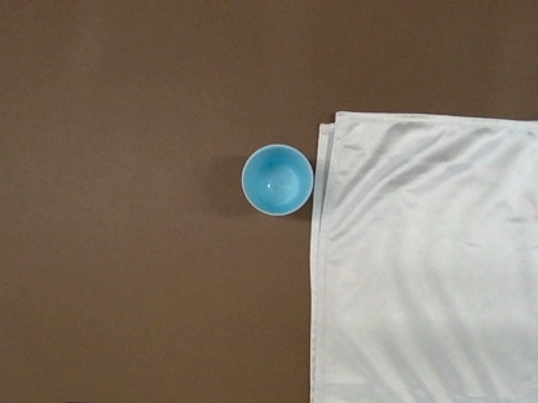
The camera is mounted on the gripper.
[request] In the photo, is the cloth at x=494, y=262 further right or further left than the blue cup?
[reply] right
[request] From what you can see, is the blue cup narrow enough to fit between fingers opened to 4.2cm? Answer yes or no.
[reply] no
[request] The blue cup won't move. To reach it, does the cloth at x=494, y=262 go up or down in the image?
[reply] up
